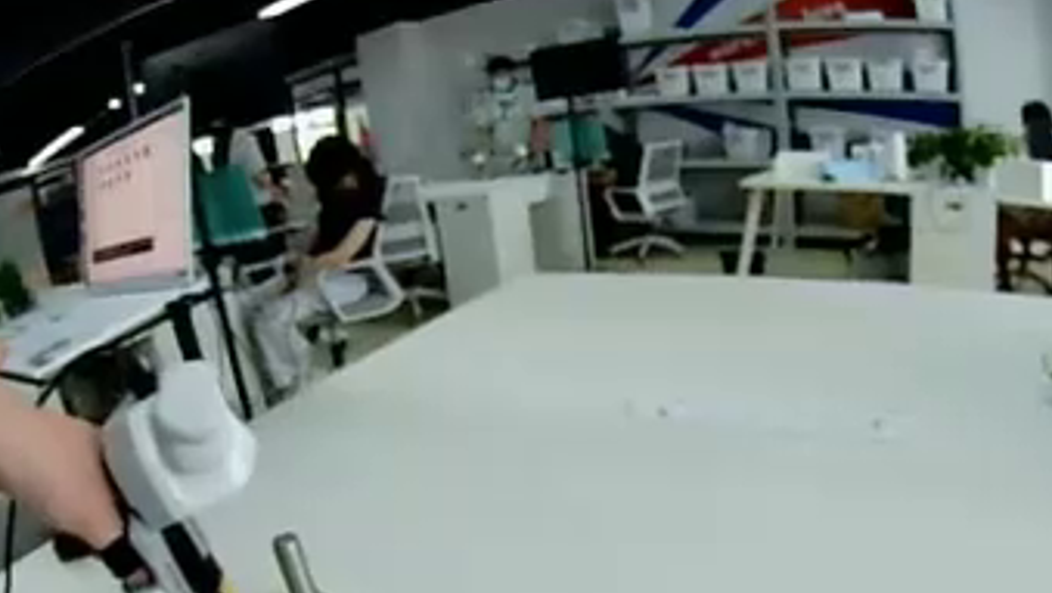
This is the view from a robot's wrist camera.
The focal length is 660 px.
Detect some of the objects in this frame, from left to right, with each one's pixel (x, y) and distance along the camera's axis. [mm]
- computer monitor: [134, 187]; 812 mm
- white desk: [501, 231]; 3590 mm
- white office chair: [656, 197]; 4461 mm
- white storage bin: [749, 76]; 4385 mm
- green potted plant: [957, 156]; 2372 mm

